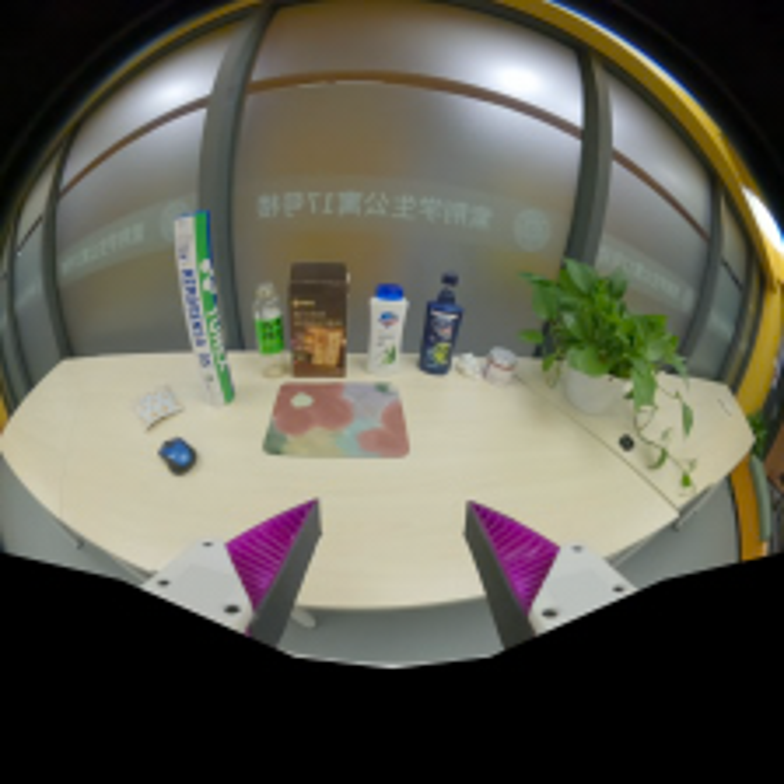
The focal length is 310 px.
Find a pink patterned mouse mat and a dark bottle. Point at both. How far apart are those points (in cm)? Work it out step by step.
Pink patterned mouse mat: pixel (337, 421), depth: about 56.7 cm
Dark bottle: pixel (442, 323), depth: about 64.3 cm
Gap in the image plane: about 29.2 cm
Depth gap = 64.3 - 56.7 = 7.6 cm
Total distance = sqrt(gap in the image plane^2 + depth gap^2) = sqrt(29.2^2 + 7.6^2) = 30.2 cm
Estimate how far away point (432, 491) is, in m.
0.463
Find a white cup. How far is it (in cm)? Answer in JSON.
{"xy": [498, 365], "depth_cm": 69.3}
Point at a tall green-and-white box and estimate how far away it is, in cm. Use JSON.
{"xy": [201, 302], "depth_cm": 43.0}
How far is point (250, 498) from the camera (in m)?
0.414
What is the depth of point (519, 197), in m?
0.633
